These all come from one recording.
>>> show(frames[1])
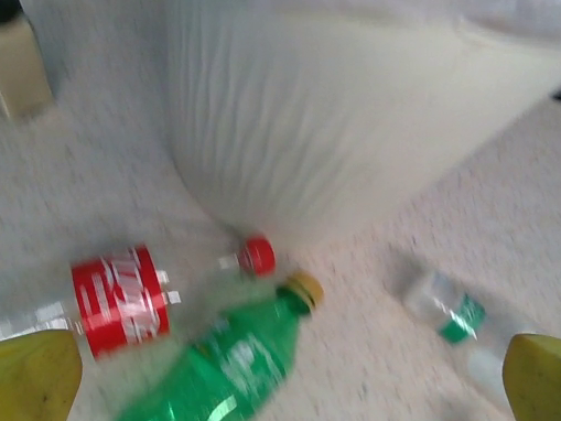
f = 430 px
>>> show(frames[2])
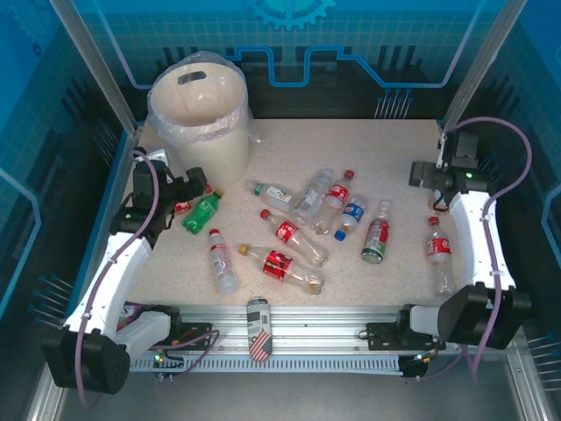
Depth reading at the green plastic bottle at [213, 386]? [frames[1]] 244 mm
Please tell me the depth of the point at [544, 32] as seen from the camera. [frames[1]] 123 mm
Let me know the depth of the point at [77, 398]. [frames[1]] 274 mm
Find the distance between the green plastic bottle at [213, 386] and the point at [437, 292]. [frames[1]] 182 mm
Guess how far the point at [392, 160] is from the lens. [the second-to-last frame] 210 mm
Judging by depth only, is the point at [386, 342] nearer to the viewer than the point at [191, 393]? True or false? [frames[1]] false
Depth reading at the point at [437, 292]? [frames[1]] 327 mm
